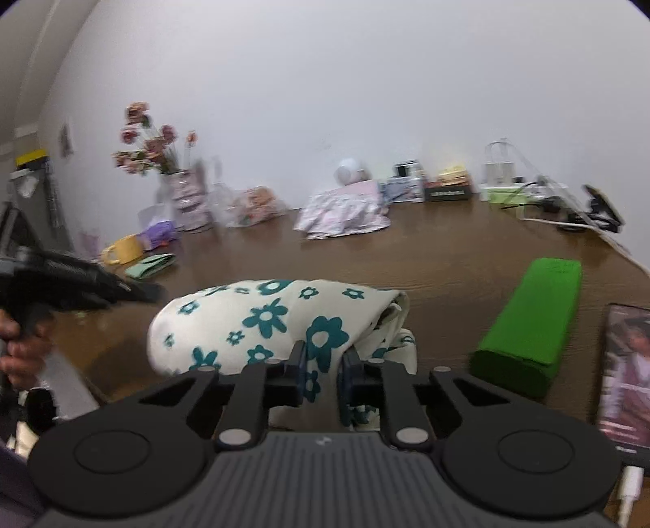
- Can you see the yellow mug? True or false?
- true
- Give the pixel coordinates of a flower vase.
- <187, 199>
- Locate the brown table with one point.
- <447, 264>
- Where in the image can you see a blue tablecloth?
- no blue tablecloth visible
